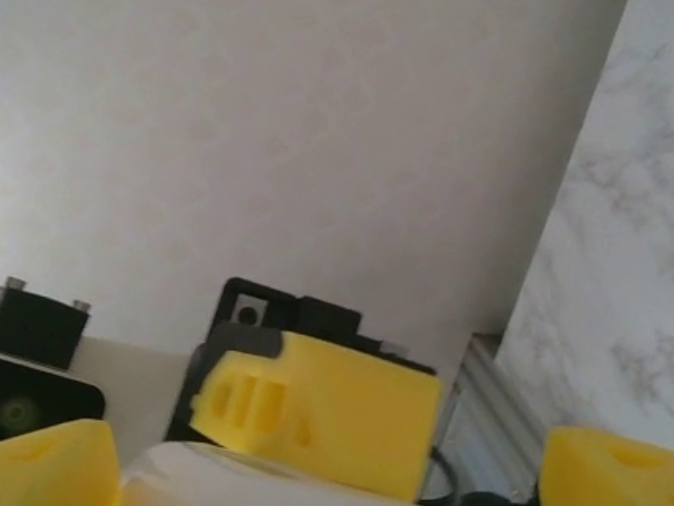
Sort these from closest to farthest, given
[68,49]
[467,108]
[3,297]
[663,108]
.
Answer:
[3,297] < [663,108] < [68,49] < [467,108]

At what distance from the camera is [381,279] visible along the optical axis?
2.415ft

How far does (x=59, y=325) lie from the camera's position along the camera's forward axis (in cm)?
16.3

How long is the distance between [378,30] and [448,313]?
34.6 cm

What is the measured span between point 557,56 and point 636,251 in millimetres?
257

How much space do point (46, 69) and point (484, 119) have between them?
0.454m

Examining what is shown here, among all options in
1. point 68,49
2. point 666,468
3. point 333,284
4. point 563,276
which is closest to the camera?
point 666,468

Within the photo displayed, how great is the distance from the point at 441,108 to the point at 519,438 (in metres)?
0.355

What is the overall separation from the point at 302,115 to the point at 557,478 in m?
0.585

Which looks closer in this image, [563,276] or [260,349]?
[260,349]

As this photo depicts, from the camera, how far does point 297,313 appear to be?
0.613 feet

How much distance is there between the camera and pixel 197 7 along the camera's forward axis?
1.917 feet

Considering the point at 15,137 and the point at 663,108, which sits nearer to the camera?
the point at 663,108

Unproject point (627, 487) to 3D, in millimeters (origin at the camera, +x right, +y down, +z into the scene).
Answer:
(33, 26, 72)

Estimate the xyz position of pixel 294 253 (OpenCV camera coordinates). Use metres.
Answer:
(-0.048, -0.001, 0.701)

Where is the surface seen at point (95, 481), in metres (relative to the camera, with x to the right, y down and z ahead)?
(-0.033, 0.031, 0.087)

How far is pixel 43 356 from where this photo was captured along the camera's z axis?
160mm

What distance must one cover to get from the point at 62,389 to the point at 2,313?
0.082 ft

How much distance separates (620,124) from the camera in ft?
1.926

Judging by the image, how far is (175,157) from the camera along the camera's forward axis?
0.633 metres

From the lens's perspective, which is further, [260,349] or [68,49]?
[68,49]

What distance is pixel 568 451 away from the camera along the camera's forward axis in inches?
3.39

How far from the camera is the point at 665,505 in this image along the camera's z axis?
6.9cm
